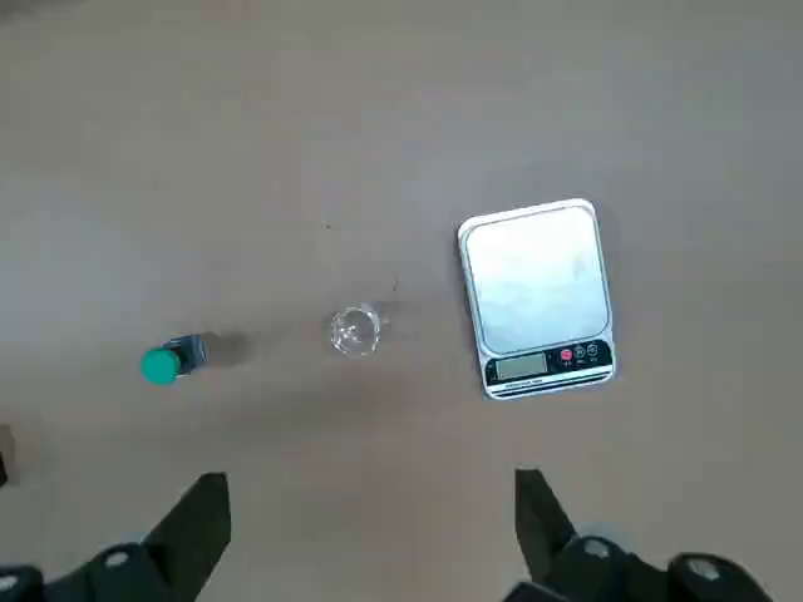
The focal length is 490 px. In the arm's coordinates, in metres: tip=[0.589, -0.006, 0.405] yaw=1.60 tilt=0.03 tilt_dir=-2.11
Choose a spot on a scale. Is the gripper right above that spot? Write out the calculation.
Scale: pixel (533, 266)
Spot straight below the gripper: (406, 316)
Gap right in the picture ≈ 0.135 m
Gap up in the picture ≈ 0.056 m
Picture right, in the arm's axes = (cos(yaw), sin(yaw)) = (cos(1.60), sin(1.60)) = (-0.029, 1.000)
Picture up, in the arm's axes = (-sin(yaw), cos(yaw)) = (-1.000, -0.029)
Move = gap right × picture right + gap up × picture up = 0.135 × (-0.029, 1.000) + 0.056 × (-1.000, -0.029) = (-0.060, 0.133) m
New position = tip + move = (0.589, -0.006) + (-0.060, 0.133) = (0.529, 0.127) m
Distance to move = √((-0.060)² + 0.133²) = 0.146 m
Lined up (within 0.02 m)? 0.146 ≥ 0.02, so no
